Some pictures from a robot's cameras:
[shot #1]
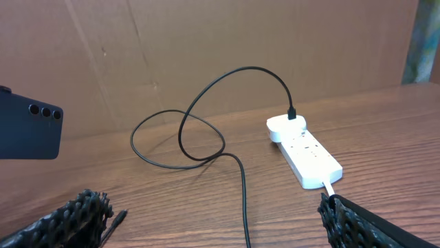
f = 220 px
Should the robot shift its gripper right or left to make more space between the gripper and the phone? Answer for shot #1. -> Right
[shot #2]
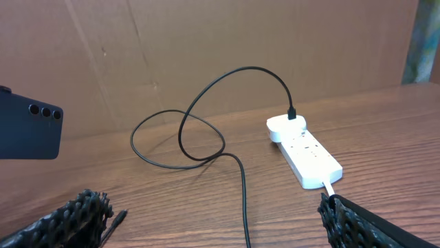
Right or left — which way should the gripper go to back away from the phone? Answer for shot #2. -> Right
